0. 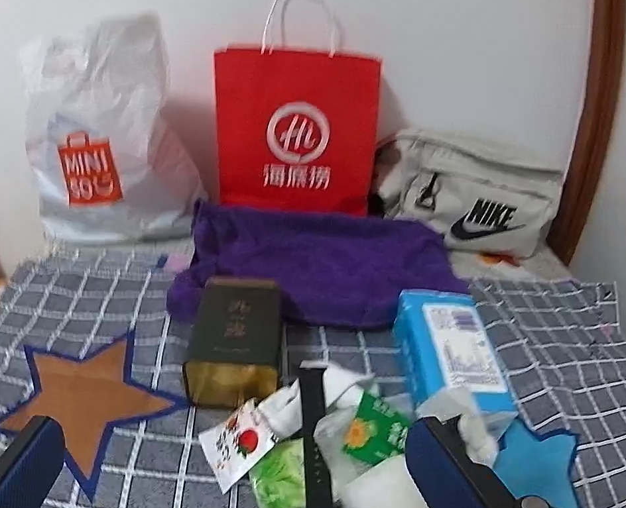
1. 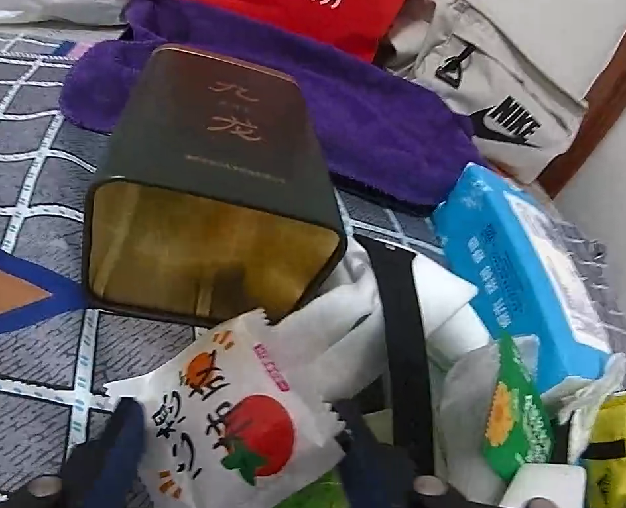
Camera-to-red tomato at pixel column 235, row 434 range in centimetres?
9.9 cm.
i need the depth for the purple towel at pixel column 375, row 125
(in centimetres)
34.7 cm.
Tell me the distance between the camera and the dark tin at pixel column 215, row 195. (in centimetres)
10.8 cm.
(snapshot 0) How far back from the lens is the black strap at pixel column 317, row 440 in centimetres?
27.5 cm.
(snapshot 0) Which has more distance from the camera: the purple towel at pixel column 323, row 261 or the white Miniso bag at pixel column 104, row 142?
The purple towel.
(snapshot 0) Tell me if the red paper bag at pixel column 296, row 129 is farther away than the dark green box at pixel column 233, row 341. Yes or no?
Yes.
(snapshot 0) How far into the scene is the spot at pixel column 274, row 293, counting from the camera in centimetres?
39.7 cm.
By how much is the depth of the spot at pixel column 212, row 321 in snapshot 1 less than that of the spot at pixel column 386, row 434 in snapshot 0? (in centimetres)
13.8 cm.
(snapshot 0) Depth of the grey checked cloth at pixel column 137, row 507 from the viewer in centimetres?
24.2 cm.
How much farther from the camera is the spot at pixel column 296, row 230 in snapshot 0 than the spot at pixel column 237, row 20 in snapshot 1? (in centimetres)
26.0 cm.
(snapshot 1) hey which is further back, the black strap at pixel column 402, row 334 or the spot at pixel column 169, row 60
The spot at pixel column 169, row 60.
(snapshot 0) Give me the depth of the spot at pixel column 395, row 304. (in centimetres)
44.7 cm.
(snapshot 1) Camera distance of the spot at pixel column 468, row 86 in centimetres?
44.2 cm.
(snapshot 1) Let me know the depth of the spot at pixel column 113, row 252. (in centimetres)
11.7 cm.
